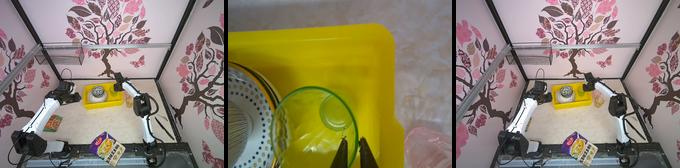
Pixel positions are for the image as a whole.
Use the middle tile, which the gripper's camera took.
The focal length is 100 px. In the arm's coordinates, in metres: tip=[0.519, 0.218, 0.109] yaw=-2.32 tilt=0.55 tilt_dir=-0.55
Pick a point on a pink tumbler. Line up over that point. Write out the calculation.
Pink tumbler: pixel (441, 149)
Going straight down, the gripper lands at: (357, 119)
Error right in the picture ≈ 0.137 m
Error up in the picture ≈ -0.045 m
Picture right, in the arm's axes = (cos(yaw), sin(yaw)) = (cos(-2.32), sin(-2.32)) = (-0.681, -0.732)
Picture up, in the arm's axes = (-sin(yaw), cos(yaw)) = (0.732, -0.681)
Move = error right × picture right + error up × picture up = 0.137 × (-0.681, -0.732) + (-0.045) × (0.732, -0.681) = (-0.126, -0.070) m
Goal = tip + move = (0.519, 0.218) + (-0.126, -0.070) = (0.393, 0.148) m
Length of the move = √((-0.126)² + (-0.070)²) = 0.144 m
Lined up to begin with (within 0.02 m)? 0.144 ≥ 0.02, so no
